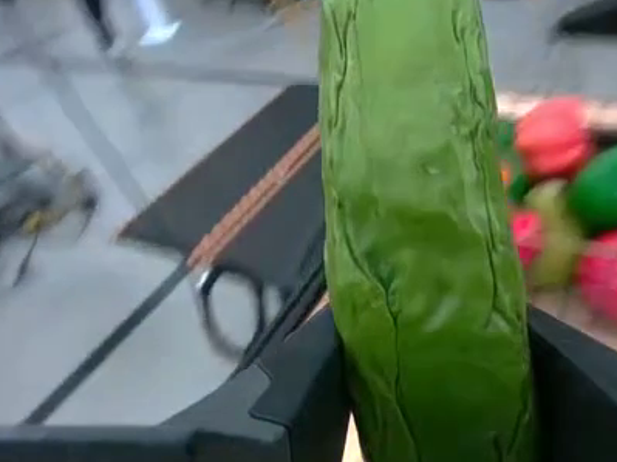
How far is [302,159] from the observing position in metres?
2.349

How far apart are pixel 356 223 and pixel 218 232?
6.687 ft

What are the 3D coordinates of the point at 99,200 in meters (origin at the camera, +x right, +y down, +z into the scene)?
(-0.964, -0.143, 2.528)

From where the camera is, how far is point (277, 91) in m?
3.068

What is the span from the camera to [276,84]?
3155mm

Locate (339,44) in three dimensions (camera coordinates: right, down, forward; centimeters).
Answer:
(0.5, -3.0, 8.2)

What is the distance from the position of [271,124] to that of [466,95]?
106.35 inches

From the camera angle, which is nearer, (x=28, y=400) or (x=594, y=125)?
(x=594, y=125)

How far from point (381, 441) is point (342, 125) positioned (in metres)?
0.053

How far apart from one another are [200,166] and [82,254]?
0.664 metres

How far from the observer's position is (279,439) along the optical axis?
6.0cm

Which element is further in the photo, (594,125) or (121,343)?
(121,343)

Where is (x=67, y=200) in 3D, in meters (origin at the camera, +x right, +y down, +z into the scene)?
(-1.110, -0.142, 2.536)

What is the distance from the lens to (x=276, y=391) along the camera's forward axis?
2.71 inches

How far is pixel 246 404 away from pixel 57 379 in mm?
1875

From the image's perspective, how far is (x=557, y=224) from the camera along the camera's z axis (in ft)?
1.319

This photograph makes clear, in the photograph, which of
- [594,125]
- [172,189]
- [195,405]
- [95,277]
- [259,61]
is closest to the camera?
[195,405]

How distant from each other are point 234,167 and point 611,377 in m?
2.445

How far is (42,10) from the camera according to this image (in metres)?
5.655

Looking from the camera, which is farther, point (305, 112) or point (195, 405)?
point (305, 112)

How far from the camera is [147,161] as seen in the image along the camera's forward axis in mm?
2727

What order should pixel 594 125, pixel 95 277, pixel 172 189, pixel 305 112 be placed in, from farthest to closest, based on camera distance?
pixel 305 112
pixel 172 189
pixel 95 277
pixel 594 125

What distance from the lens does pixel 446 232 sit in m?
0.076
